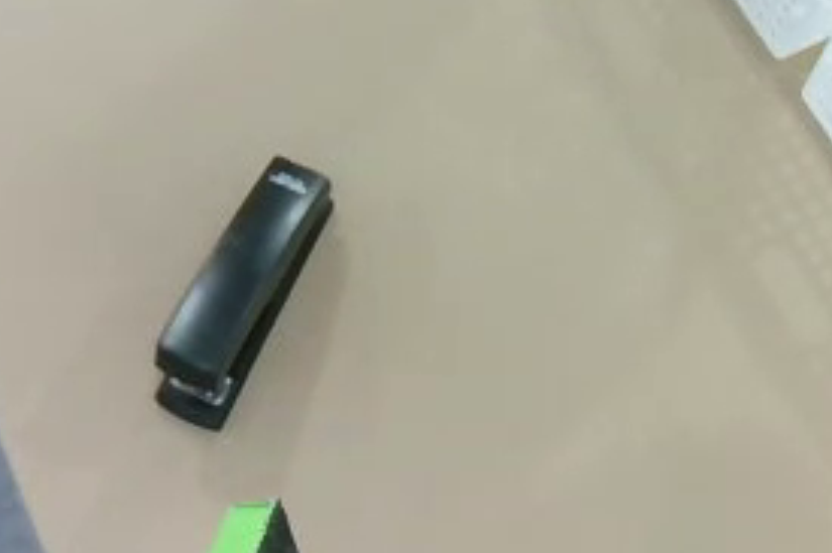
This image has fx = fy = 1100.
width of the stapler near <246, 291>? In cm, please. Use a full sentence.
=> The width across the stapler near <246, 291> works out to 3.7 centimetres.
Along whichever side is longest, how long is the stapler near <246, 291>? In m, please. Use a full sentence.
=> The overall length of the stapler near <246, 291> works out to 0.120 metres.
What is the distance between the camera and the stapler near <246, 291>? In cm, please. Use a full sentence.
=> From the viewpoint of this photo, the stapler near <246, 291> is 43.4 centimetres away.
